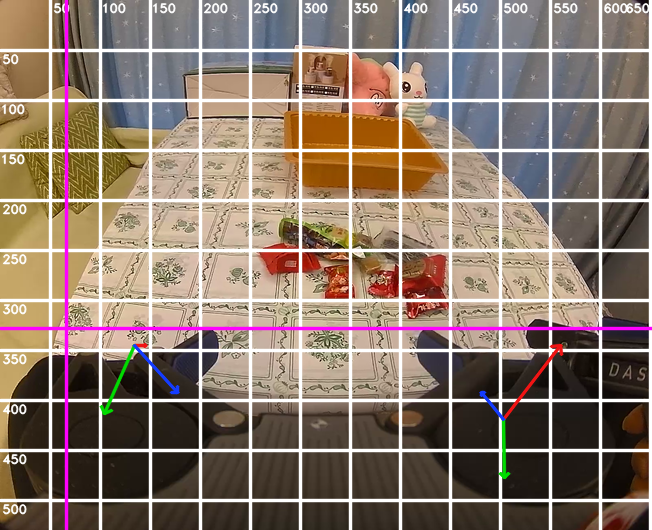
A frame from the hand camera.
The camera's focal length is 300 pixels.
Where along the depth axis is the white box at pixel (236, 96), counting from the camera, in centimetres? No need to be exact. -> 66
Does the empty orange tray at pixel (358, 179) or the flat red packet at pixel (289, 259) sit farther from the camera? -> empty orange tray
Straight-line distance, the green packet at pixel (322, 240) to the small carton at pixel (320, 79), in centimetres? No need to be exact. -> 51
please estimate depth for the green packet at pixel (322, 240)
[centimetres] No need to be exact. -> 37
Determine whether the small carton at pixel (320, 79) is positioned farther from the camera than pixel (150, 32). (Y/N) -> N
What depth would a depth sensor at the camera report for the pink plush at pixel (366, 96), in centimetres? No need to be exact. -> 70
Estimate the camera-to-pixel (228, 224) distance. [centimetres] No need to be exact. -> 42
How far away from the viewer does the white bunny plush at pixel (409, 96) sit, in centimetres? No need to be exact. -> 67
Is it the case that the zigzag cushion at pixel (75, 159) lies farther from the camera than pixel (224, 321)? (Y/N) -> Y
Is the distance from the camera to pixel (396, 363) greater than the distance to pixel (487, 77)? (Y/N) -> N
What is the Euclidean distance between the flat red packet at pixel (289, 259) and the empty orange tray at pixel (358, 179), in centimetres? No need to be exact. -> 21
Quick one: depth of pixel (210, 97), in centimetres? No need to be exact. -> 66
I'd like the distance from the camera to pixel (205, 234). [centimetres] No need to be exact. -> 40
